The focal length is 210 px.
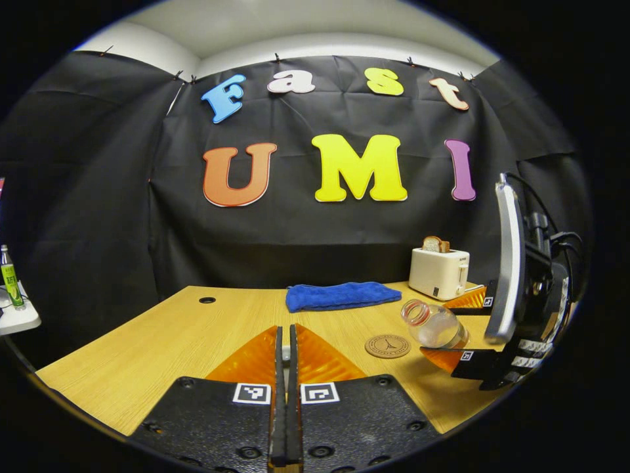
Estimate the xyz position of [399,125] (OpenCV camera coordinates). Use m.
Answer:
(0.365, -0.512, 0.688)

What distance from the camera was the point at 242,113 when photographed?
0.69 m

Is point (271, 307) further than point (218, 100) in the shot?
No

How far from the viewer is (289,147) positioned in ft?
2.26

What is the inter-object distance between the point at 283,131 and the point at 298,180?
0.25 meters

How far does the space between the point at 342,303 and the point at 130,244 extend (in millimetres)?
730

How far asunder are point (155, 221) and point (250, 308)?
52.7cm

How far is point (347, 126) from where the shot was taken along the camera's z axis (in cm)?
67.9

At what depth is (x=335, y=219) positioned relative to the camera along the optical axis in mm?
678

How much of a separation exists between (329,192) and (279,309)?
0.44 metres

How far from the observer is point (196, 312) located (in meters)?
0.42

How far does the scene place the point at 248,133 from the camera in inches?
27.26

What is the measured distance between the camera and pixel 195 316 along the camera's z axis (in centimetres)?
39.7

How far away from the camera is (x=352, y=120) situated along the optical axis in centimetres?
67.9

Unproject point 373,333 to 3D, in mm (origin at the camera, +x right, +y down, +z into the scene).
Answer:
(132, 233, 390)

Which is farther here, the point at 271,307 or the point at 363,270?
the point at 363,270
